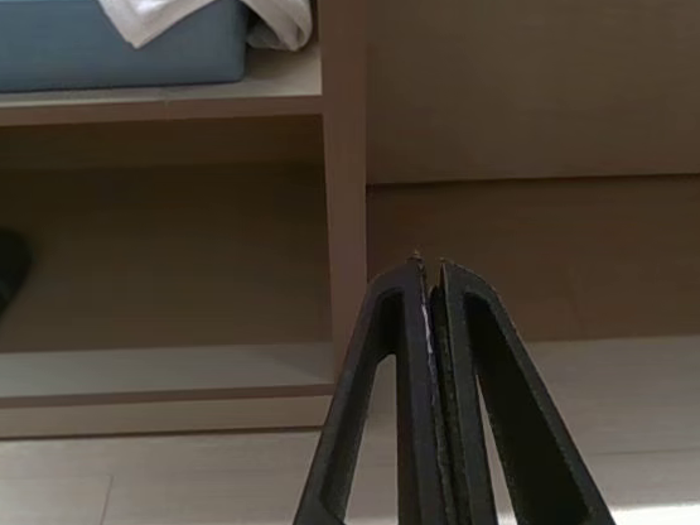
[INFO] the point at x=476, y=4 distance from lens (metres): 1.2
[INFO] closer one (the point at x=589, y=66, the point at x=279, y=420): point at x=279, y=420
[INFO] farthest of the point at x=425, y=73 and the point at x=368, y=489: point at x=425, y=73
[INFO] depth to the point at x=18, y=192 (metres): 1.2
[INFO] the point at x=418, y=95 distance from lens (metres): 1.3
[INFO] spatial distance the point at x=476, y=4 to the point at x=18, y=192 (metres): 0.7
